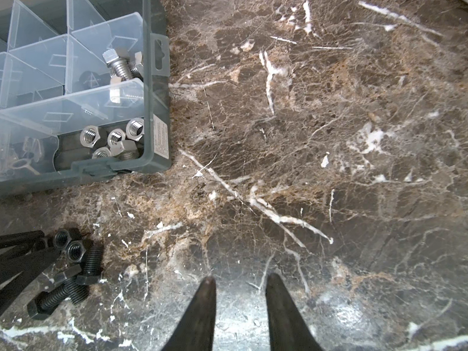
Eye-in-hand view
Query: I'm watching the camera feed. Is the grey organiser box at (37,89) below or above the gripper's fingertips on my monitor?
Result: The grey organiser box at (37,89) appears above the gripper's fingertips in the shot.
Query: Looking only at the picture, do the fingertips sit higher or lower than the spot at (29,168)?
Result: The fingertips are lower in the picture.
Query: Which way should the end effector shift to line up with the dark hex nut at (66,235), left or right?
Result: I'm going with left.
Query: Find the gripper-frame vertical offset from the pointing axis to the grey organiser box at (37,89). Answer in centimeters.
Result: Shift 6.5 centimeters up.
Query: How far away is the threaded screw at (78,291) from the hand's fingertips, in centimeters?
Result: The threaded screw at (78,291) is 19.6 centimeters away.
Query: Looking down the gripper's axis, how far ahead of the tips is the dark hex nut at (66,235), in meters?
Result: Looks like 0.102 meters.
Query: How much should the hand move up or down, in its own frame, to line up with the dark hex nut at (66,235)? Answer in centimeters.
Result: Shift 6.4 centimeters down.
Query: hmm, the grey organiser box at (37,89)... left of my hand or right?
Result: Left for the grey organiser box at (37,89).
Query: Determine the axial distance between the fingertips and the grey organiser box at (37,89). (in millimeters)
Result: It's 179 millimeters.
